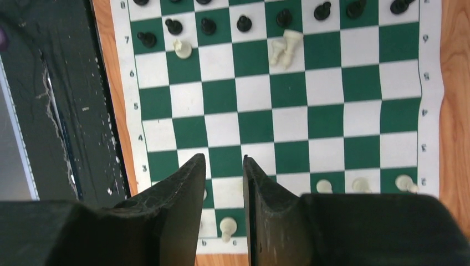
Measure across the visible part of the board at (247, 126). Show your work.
True size ≈ 33.5 cm
Opposite edges: (128, 126), (438, 126)
Size in the image = 438 − 128 = 310 px
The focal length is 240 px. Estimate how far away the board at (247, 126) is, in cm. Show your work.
Distance from the camera = focal length × true size / size in the image = 240 × 33.5 / 310 = 25.9 cm
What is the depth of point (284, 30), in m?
0.24
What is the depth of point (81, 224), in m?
0.04
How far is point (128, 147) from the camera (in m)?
0.28
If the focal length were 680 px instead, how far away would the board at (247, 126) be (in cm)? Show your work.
Distance from the camera = focal length × true size / size in the image = 680 × 33.5 / 310 = 73.5 cm
